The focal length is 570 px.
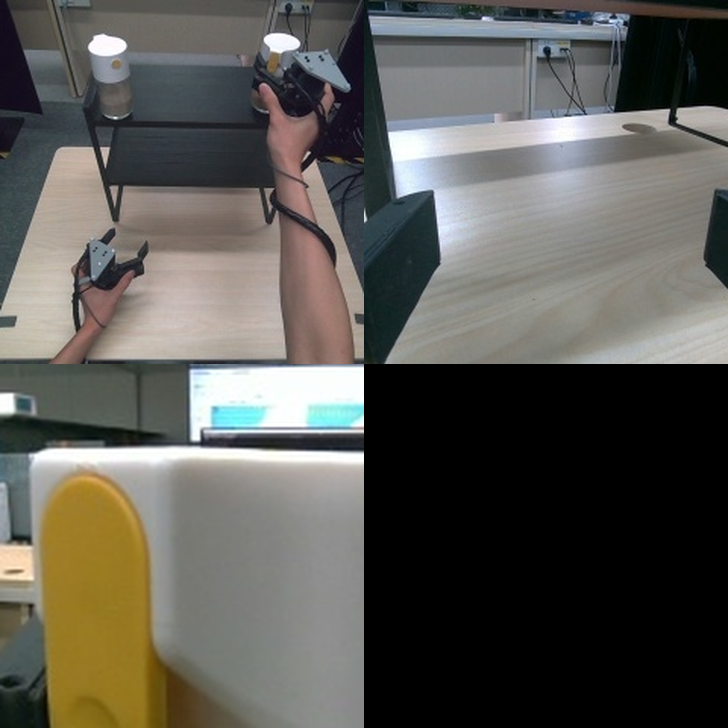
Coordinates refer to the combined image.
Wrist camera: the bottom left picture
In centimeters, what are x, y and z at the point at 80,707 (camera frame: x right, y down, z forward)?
(-1.1, 1.9, 6.6)

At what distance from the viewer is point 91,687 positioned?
6.4cm

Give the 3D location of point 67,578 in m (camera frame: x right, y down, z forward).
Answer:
(-0.012, 0.004, 0.064)

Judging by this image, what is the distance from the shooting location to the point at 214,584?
0.191 feet

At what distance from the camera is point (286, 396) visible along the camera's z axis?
393.3 cm

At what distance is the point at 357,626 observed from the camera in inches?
2.33

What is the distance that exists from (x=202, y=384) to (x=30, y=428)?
1.730 metres

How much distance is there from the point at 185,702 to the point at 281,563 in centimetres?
2.0

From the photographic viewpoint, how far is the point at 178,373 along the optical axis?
6.255 m

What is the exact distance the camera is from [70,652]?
0.215 ft

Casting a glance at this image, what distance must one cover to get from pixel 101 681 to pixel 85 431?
18.023 feet

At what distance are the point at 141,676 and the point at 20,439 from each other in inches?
201.58

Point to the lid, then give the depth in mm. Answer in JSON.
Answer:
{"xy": [310, 650], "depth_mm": 59}

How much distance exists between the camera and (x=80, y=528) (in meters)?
0.062

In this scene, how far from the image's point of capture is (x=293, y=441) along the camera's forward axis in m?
1.617
